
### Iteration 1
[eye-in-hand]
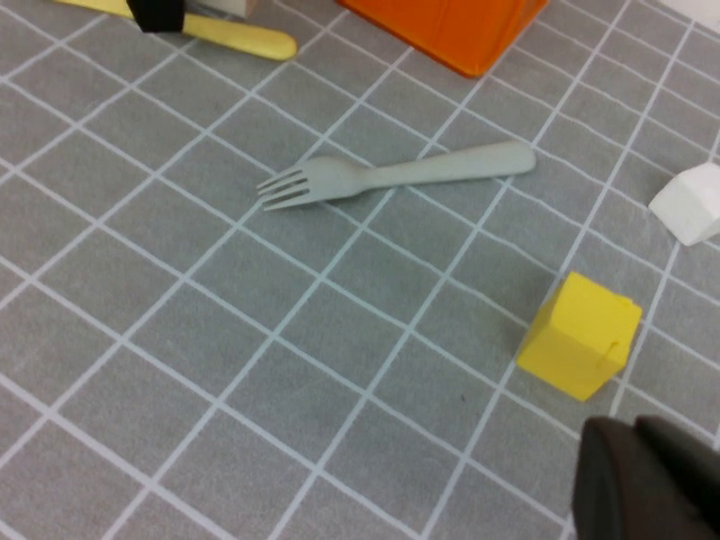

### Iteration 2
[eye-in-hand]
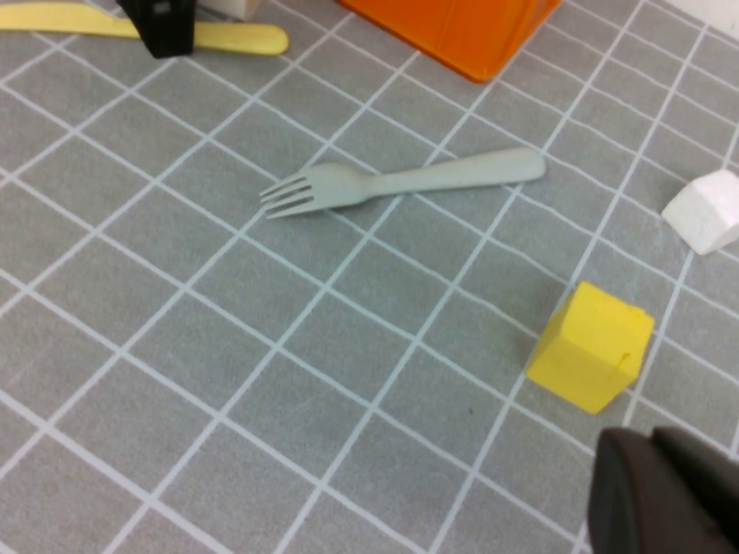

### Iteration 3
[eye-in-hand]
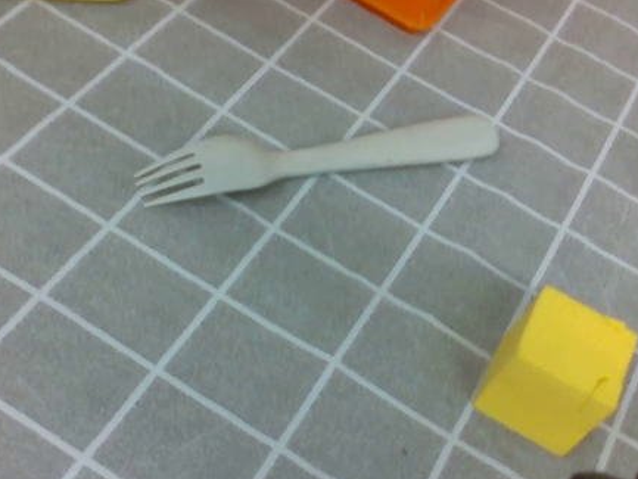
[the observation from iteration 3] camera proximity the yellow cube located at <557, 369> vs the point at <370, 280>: The yellow cube located at <557, 369>
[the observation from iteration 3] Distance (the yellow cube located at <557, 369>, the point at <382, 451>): 0.062 m
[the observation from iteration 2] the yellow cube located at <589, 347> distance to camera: 0.284 m
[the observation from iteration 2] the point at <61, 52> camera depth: 0.361 m
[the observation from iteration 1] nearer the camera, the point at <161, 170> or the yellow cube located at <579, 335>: The yellow cube located at <579, 335>
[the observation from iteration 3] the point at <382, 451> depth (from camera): 0.294 m
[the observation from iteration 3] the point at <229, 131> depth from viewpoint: 0.362 m
